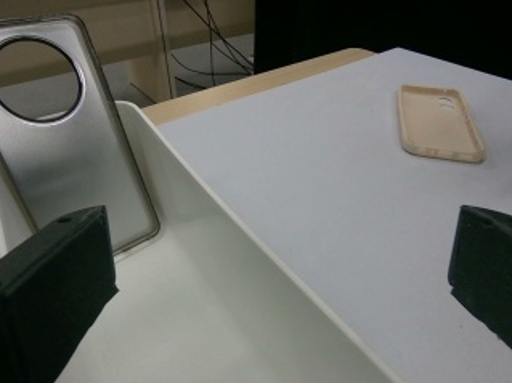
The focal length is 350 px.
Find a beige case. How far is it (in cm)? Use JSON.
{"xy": [438, 132], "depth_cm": 40.7}
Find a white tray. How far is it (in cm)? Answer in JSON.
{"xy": [214, 318], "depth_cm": 22.3}
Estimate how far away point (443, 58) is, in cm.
112.2
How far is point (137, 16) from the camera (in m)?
1.52
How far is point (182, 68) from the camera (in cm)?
226.0
